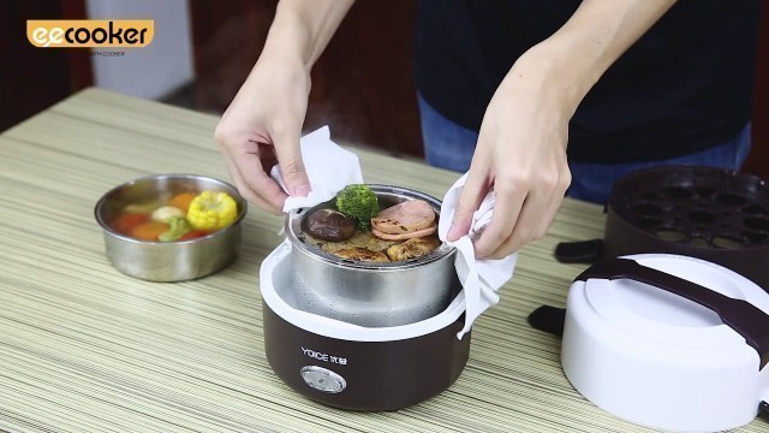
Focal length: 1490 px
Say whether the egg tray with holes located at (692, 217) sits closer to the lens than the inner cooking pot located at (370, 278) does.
No.
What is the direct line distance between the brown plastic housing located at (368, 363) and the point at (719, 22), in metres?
About 0.644 m, straight-line.
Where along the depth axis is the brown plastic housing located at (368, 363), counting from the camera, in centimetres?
Roughly 122.9 cm from the viewpoint.
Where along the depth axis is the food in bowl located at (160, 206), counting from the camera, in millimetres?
The depth is 1524 mm.
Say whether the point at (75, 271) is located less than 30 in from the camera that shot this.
No.
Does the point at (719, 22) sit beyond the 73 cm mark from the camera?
Yes.
